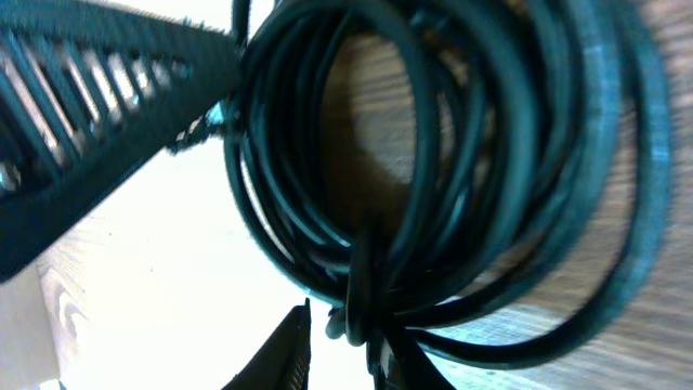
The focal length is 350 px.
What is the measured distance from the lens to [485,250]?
83 mm

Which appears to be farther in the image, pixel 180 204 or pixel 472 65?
pixel 180 204

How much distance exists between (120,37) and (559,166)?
0.344 feet

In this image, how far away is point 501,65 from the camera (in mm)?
76

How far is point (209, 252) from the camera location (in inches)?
8.06

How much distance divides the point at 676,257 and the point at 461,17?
0.07m

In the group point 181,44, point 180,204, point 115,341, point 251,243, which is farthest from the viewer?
point 115,341

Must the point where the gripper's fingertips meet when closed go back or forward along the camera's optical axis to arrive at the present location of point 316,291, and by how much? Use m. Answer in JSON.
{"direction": "forward", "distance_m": 0.022}

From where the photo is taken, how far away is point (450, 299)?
0.10 m

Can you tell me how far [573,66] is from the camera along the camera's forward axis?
2.80 inches

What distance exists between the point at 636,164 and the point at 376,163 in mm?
69

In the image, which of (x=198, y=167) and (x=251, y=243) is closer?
(x=251, y=243)

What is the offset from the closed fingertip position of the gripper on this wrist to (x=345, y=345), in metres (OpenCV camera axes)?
(0.001, 0.027, 0.050)

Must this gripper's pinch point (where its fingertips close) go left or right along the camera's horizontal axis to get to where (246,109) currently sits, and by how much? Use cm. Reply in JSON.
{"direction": "left", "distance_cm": 3.1}

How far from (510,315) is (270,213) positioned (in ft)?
0.27

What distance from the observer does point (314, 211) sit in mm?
118

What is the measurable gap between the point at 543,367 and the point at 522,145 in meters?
0.06

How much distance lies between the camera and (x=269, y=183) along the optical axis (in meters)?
0.12

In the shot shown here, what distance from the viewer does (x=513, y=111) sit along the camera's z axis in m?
0.07

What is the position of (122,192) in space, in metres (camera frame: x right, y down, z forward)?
(-0.178, -0.001, 0.283)

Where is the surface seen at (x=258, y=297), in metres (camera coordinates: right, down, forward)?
(-0.043, 0.053, 0.179)

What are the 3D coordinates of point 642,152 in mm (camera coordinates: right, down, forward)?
(64, -9, 75)

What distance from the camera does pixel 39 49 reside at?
76 millimetres

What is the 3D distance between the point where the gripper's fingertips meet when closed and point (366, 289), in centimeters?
1.1

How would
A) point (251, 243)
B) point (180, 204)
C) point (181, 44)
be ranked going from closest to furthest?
1. point (181, 44)
2. point (251, 243)
3. point (180, 204)

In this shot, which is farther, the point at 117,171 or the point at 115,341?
the point at 115,341
